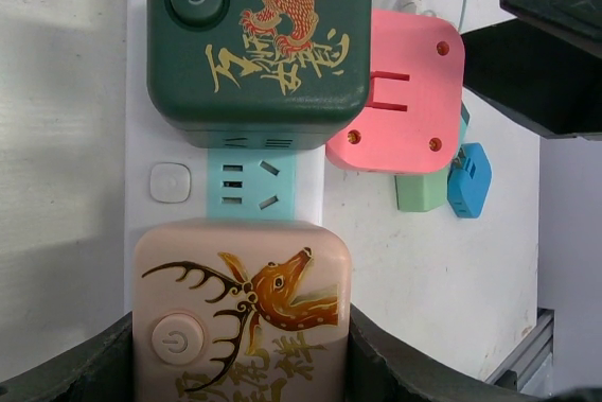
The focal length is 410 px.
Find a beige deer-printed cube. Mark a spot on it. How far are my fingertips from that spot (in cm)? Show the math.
Where the fingertips would meet: pixel (246, 303), depth ≈ 14.8 cm
Beige deer-printed cube: pixel (243, 302), depth ≈ 10.0 cm
Ahead = object depth - fingertip depth = 10.0 - 14.8 = -4.8 cm
Right of the fingertips ≈ 0.2 cm
Down from the fingertips ≈ -0.8 cm
Total distance = √(ahead² + right² + down²) = √((-4.8)² + 0.2² + (-0.8)²) = 4.9 cm
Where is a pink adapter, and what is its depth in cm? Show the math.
Pixel: (405, 129)
Opposite edges: (390, 172), (402, 13)
Apparent span = √((402 - 390)² + (172 - 13)²) = 159 px
True span ≈ 6.3 cm
Distance from the camera = focal length · true span / apparent span = 410 · 6.3 / 159 = 16.2 cm
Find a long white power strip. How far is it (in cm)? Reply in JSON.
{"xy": [155, 145], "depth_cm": 14.0}
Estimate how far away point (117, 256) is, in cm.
17.8
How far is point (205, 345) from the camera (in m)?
0.100
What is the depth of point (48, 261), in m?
0.160
